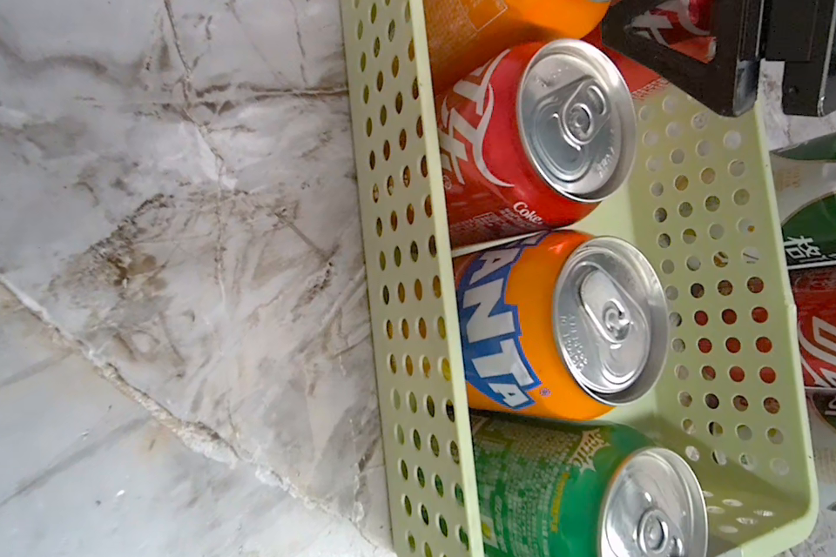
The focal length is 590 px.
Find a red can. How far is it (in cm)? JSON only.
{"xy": [537, 124], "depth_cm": 19.9}
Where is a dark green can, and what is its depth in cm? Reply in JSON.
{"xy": [589, 501], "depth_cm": 19.3}
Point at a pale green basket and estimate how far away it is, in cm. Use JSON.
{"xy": [694, 207], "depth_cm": 34.3}
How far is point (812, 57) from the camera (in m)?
0.213
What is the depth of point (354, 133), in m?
0.296
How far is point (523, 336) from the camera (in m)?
0.196
